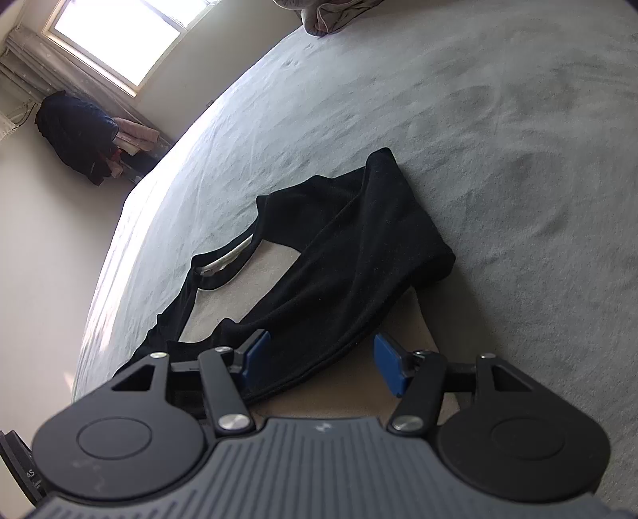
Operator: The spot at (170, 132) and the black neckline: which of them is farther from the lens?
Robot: The spot at (170, 132).
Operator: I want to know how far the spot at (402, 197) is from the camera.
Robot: 21.2 centimeters.
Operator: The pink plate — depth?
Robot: I'd need a view that shows the pink plate, and this one doesn't.
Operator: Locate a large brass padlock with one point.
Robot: I'd need a view that shows the large brass padlock, and this one doesn't.
